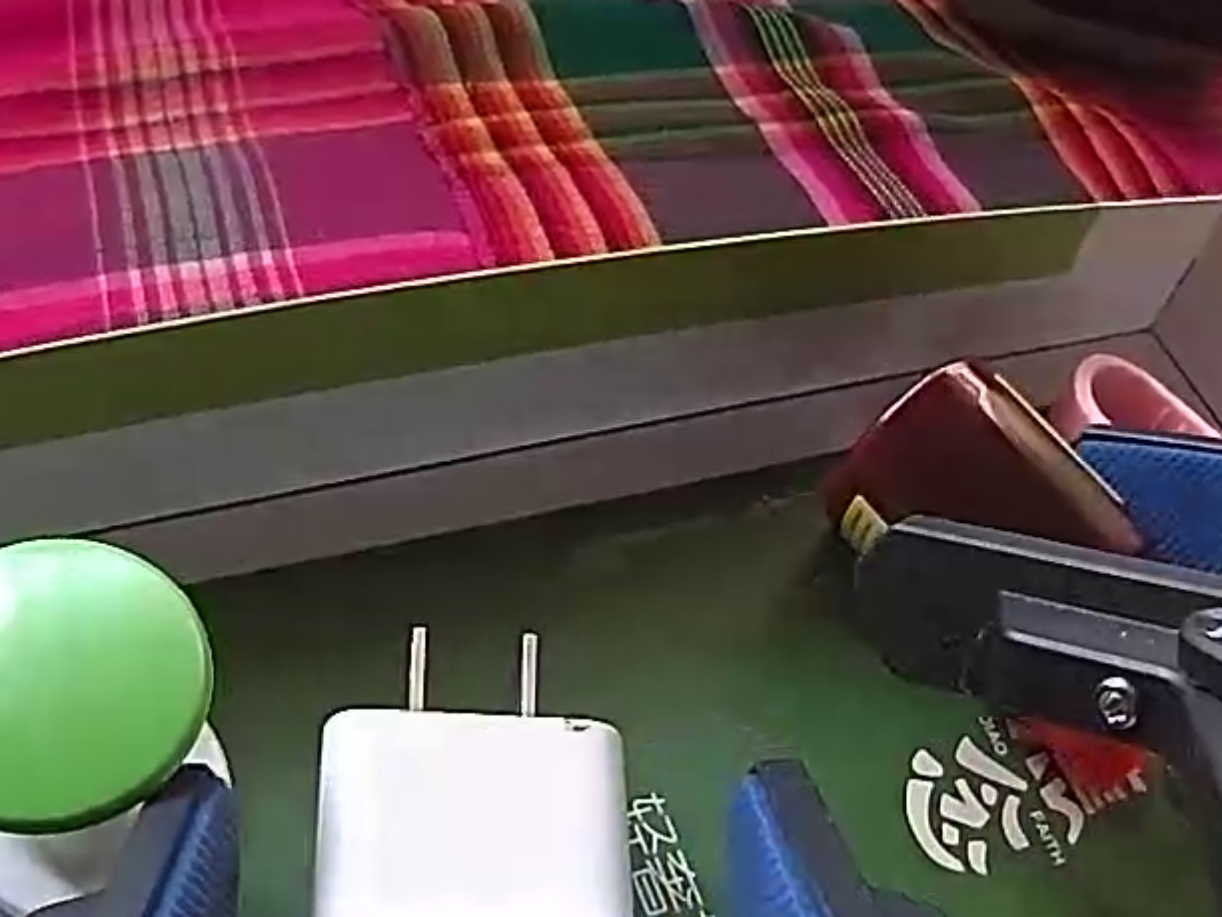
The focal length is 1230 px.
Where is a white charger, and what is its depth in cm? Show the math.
Pixel: (470, 900)
Edge pixels: (316, 866), (629, 876)
Apparent span = √((629 - 316)² + (876 - 866)²) = 313 px
Physical span ≈ 3.1 cm
Distance = focal length · physical span / apparent span = 1230 · 3.1 / 313 = 12.2 cm
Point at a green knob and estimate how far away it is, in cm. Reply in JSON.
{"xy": [48, 674], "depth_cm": 11.4}
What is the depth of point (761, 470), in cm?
18.1
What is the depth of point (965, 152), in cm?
24.9
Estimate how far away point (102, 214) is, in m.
0.204
